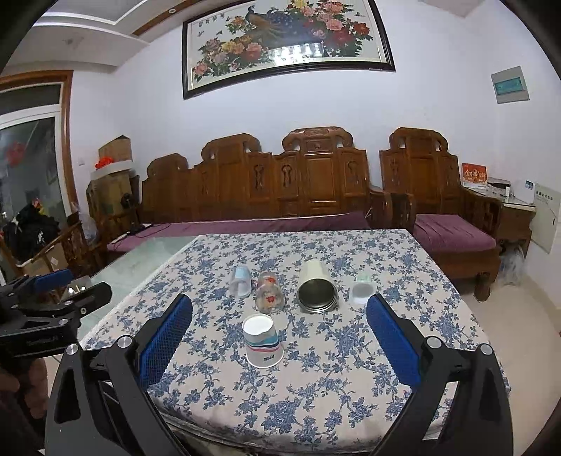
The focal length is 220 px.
Quick one: depth of point [177, 168]? A rough figure will do. Answer in a sentence. Answer: The camera is separated from point [177, 168] by 1776 millimetres.
What's the range from the camera to point [282, 347]? A rough figure will do. Answer in a sentence. Answer: In this image, the depth of point [282, 347] is roughly 369 millimetres.
Can you tell me whether point [207, 411] or point [440, 223] is closer to the camera? Answer in a sentence. Answer: Checking point [207, 411] against point [440, 223], the one with less depth is point [207, 411].
